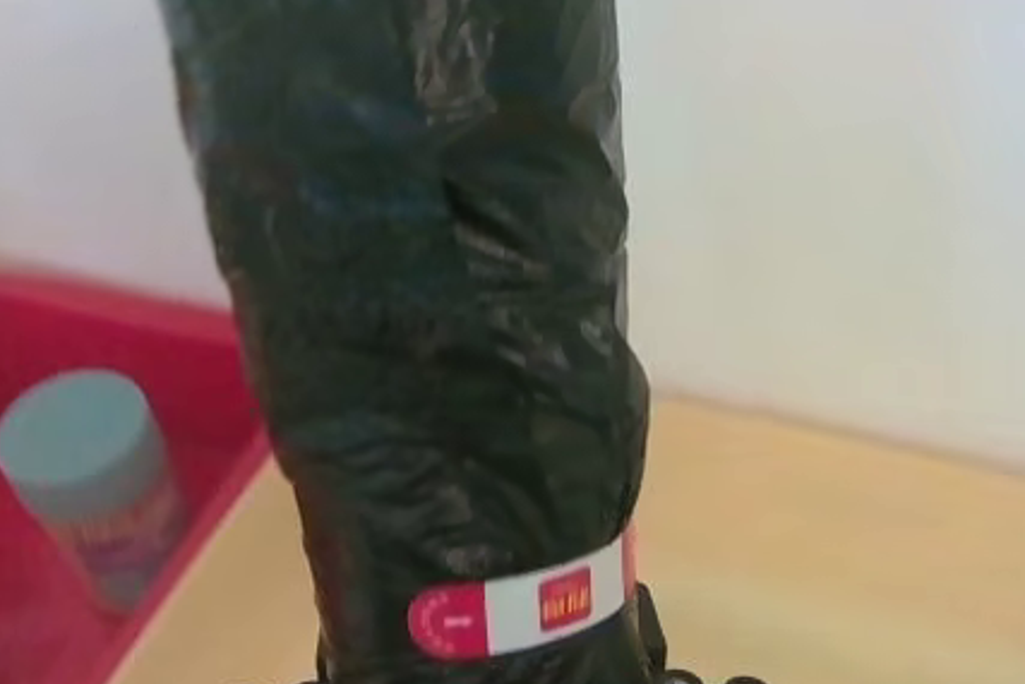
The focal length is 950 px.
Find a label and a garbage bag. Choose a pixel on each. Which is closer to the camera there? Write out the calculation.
Label: at (524, 613), depth ≈ 11.4 cm
Garbage bag: at (394, 37), depth ≈ 8.3 cm
Comparison: 8.3 < 11.4
Closer: garbage bag
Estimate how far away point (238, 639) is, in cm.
28.7
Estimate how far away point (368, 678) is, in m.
0.123
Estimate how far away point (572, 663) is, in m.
0.121
